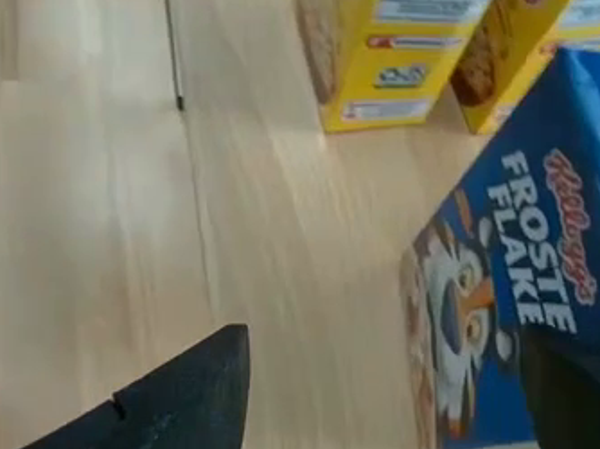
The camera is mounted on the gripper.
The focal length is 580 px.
1. For the next grasp on the blue box at (595,264), shift left or shift right? Tell me briefly.
Right, I think.
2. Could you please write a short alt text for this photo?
Cereal and other boxes stand on a pale wooden surface, with dark gripper fingers at the bottom edge.
3. Please report the up or down distance, in the wrist camera image, between the gripper's pointing line and the blue box at (595,264). Answer in a sentence.
Go 1.6cm up.
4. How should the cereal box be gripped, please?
Gently, so the cardboard isn't crushed.
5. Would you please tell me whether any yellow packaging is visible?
Yes, near the top.
